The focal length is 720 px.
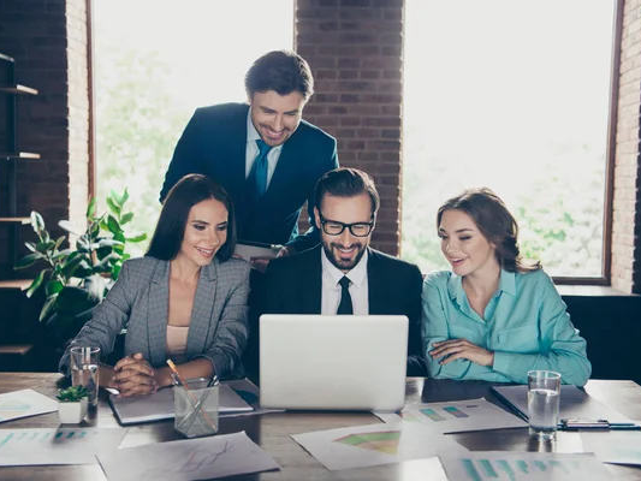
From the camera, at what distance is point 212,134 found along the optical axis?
2823 mm

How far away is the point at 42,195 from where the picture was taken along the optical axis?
4.24 m

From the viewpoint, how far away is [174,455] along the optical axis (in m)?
1.48

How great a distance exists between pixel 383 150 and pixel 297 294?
2.03 meters

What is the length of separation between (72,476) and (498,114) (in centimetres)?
380

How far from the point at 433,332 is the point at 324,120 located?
2268mm

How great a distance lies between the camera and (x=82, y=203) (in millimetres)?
4467

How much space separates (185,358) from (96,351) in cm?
57

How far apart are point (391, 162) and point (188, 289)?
2.12 metres

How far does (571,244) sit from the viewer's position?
4556 millimetres

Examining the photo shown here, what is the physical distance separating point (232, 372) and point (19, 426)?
76 centimetres

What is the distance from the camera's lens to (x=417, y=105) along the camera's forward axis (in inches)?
180

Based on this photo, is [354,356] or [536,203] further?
[536,203]

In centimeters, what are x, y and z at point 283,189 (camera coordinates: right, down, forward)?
(-15, -20, 283)

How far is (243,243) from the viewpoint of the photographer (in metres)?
2.75

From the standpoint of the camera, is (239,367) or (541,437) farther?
(239,367)

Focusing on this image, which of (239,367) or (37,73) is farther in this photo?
(37,73)

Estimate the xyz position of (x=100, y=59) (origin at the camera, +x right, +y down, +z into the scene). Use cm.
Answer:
(-140, -115, 454)

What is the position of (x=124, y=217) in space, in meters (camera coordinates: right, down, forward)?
(-1.11, -0.13, 4.04)

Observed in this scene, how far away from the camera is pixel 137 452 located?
4.88ft

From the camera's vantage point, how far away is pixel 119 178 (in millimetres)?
4576

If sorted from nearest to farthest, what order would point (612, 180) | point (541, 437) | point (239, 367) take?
1. point (541, 437)
2. point (239, 367)
3. point (612, 180)

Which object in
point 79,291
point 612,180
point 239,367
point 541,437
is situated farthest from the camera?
point 612,180
